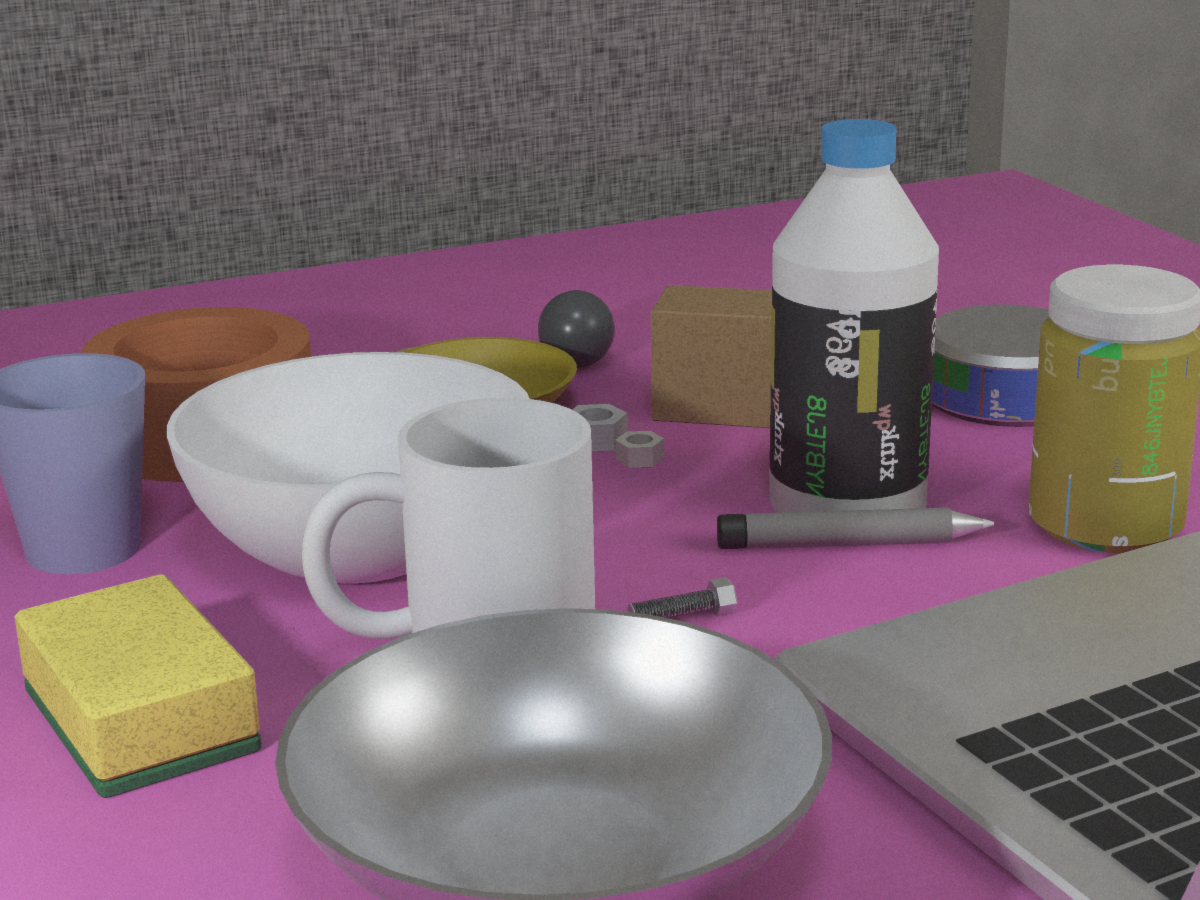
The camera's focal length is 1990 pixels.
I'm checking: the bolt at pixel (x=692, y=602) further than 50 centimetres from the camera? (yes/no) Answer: Yes.
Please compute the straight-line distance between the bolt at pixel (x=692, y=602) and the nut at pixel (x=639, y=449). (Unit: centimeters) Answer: 15.0 centimetres.
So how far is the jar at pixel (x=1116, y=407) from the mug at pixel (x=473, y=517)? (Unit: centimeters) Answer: 27.2 centimetres.
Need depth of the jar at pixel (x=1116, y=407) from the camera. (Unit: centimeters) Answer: 78.7 centimetres.
